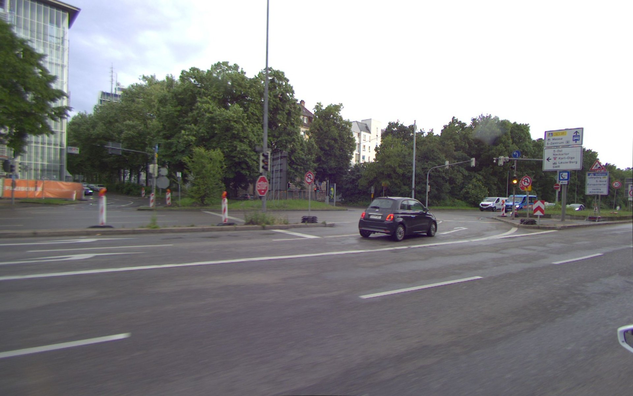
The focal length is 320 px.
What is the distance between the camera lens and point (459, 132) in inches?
2316

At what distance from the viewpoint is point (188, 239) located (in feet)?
30.7

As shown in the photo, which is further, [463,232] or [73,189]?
[73,189]

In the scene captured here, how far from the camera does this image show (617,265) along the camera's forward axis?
7.42 meters

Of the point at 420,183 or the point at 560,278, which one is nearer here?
the point at 560,278

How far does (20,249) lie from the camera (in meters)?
7.09

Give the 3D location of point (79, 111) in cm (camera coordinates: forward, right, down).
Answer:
(6713, -4955, -1774)

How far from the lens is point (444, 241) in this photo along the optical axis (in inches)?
408

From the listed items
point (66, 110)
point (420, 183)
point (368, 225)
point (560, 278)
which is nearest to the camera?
point (560, 278)

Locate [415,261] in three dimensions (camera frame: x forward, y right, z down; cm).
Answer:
(723, 216, 130)

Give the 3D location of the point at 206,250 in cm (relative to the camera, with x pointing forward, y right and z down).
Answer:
(750, -260, 112)

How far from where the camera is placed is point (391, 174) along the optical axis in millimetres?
49496

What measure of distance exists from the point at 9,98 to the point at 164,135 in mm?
19516

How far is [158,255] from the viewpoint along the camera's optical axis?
6959 mm

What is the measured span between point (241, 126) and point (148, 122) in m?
35.3

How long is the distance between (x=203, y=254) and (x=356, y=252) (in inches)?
142

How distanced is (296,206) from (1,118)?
21783 mm

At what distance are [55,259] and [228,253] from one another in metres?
3.22

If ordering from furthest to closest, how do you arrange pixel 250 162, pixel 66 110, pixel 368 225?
pixel 250 162 > pixel 66 110 > pixel 368 225

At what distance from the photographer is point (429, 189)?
4763 centimetres

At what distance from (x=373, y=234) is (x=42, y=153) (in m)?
45.9

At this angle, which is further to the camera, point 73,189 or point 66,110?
point 73,189

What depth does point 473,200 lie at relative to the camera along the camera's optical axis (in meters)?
53.8
